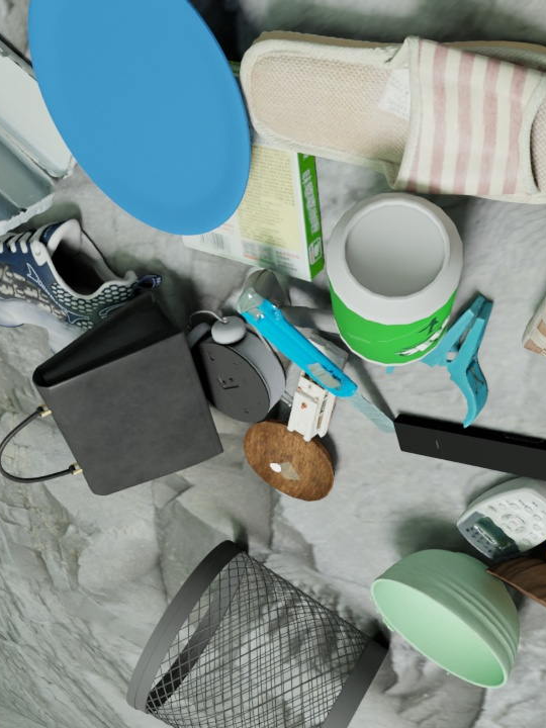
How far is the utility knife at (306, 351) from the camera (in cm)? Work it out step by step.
Edges: (240, 295), (390, 432)
Real size across the view ≈ 17.1 cm
Apparent size = √((390 − 240)² + (432 − 295)²) = 203 px
Focal length ≈ 930 px
Depth = focal length × real size ÷ apparent size = 930 × 17.1 ÷ 203 = 78.3 cm
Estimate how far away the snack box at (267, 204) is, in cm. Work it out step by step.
Edges: (183, 237), (317, 274)
Real size across the view ≈ 11.0 cm
Apparent size = √((317 − 183)² + (274 − 237)²) = 139 px
Depth = focal length × real size ÷ apparent size = 930 × 11.0 ÷ 139 = 73.6 cm
